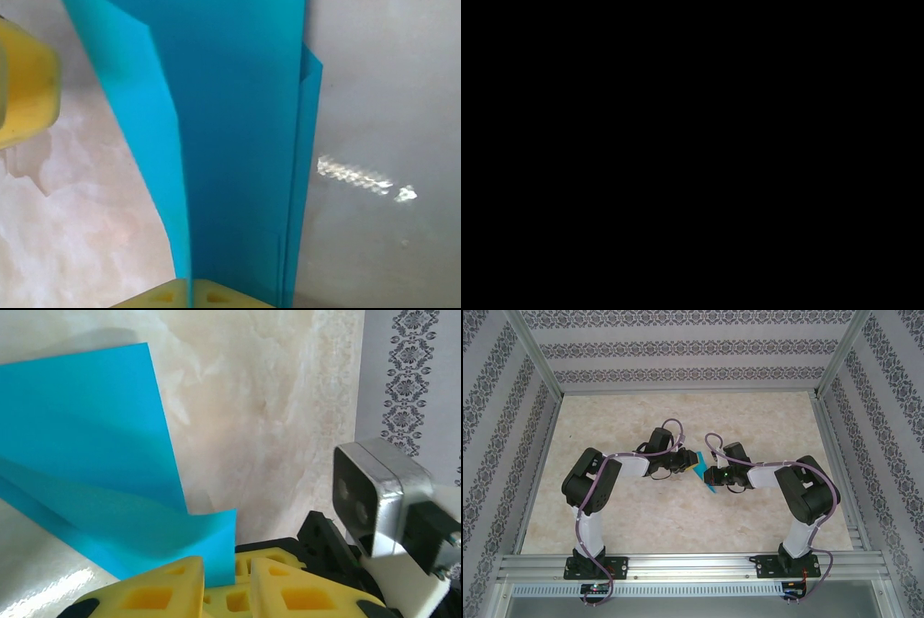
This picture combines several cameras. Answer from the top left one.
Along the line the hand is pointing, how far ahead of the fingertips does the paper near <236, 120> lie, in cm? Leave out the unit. 1.7
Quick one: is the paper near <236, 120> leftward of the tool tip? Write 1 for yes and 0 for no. 0
